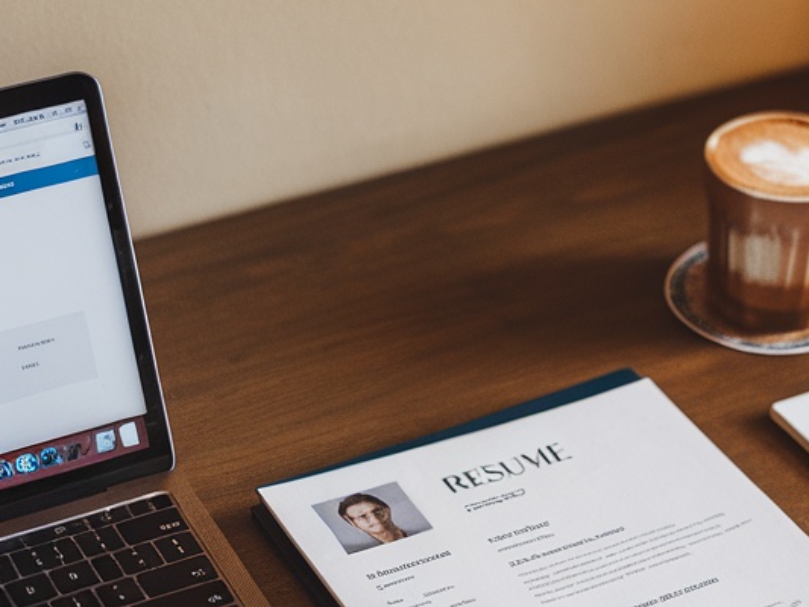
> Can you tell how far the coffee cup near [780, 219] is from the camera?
About 1.33 meters
